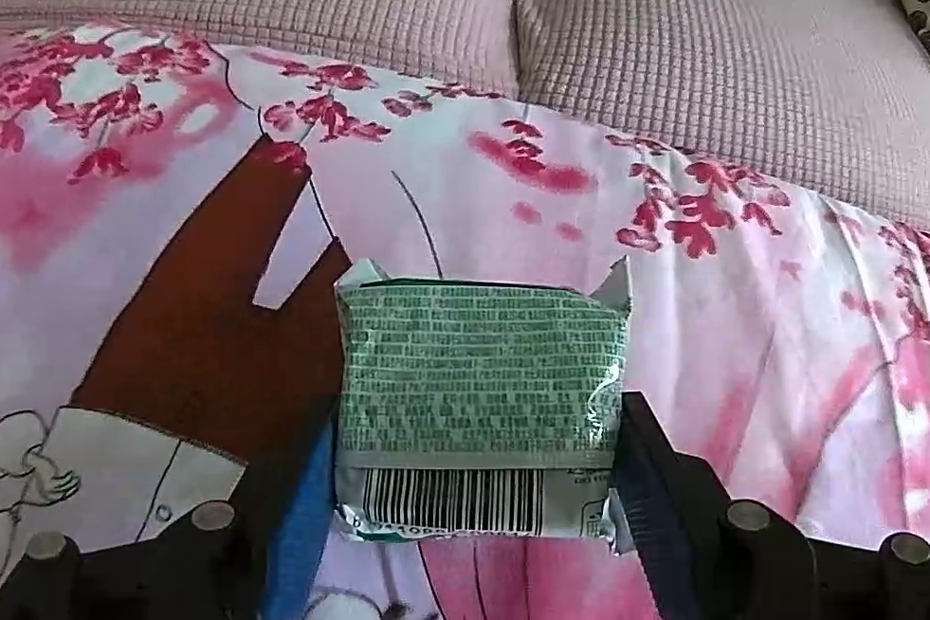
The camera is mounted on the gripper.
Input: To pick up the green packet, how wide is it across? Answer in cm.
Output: about 5.4 cm
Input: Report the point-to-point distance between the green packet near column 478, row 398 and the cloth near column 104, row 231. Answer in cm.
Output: about 13.8 cm
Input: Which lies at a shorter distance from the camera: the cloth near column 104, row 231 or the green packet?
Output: the green packet
